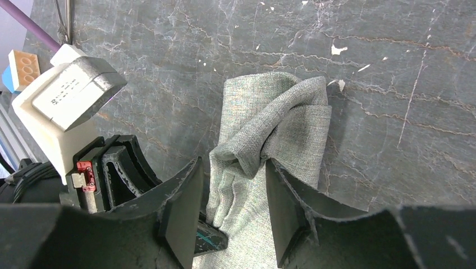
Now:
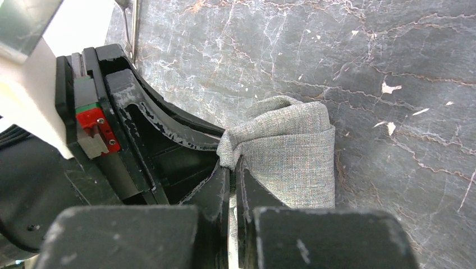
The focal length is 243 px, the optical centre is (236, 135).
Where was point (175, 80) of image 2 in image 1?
[124, 63]
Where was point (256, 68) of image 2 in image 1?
[213, 42]
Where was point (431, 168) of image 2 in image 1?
[375, 115]
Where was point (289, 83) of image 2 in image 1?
[248, 53]
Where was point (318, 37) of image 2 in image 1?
[272, 8]
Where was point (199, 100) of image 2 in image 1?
[153, 80]
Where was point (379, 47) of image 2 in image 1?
[326, 14]
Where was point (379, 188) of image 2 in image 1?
[335, 139]
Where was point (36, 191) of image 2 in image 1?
moved
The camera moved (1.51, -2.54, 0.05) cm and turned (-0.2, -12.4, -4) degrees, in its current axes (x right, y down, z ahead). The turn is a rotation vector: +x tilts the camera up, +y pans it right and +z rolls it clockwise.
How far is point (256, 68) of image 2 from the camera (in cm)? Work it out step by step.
In image 1: (213, 42)
Lens distortion: small
Corrected for the turn = (213, 42) rotated by (0.2, 12.4, 4) degrees = (272, 41)
Disparity in y = 41 - 68 = -27 px
Pixels from centre = 41 - 135 = -94 px
Depth = (focal length * move down - pixels from centre * move ahead) / disparity = (243 * (-2.54) - (-94) * 0.05) / (-27) = (-617.22 - (-4.7)) / (-27) = -612.52 / (-27) = 22.7 cm
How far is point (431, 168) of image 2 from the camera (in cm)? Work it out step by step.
In image 1: (375, 115)
Lens distortion: small
Corrected for the turn = (375, 115) rotated by (0.2, 12.4, 4) degrees = (458, 124)
Disparity in y = 124 - 168 = -44 px
Pixels from centre = 124 - 135 = -11 px
Depth = (focal length * move down - pixels from centre * move ahead) / disparity = (243 * (-2.54) - (-11) * 0.05) / (-44) = (-617.22 - (-0.55)) / (-44) = -616.67 / (-44) = 14.0 cm
